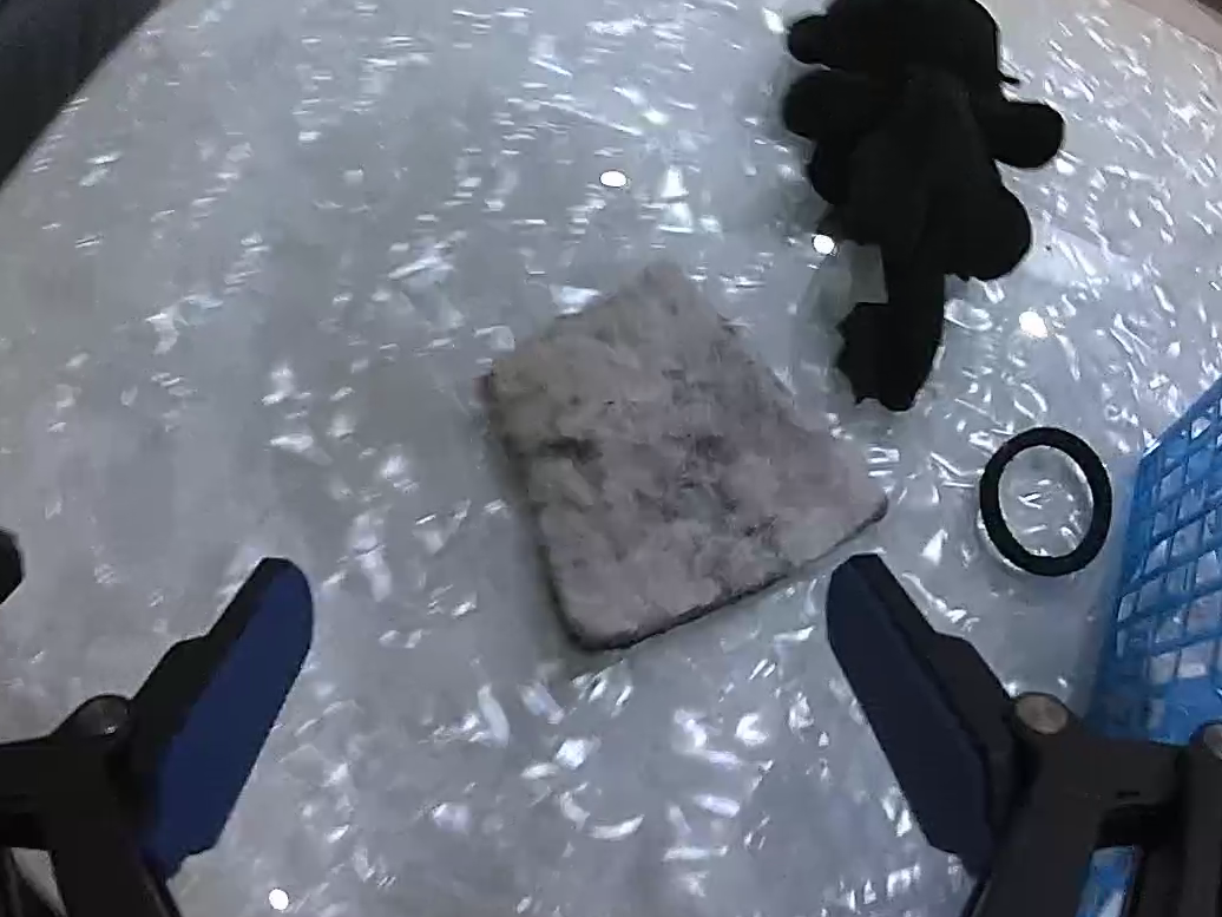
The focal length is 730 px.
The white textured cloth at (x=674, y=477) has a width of 7.5 centimeters.
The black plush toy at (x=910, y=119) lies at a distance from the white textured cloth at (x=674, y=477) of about 12.7 centimeters.
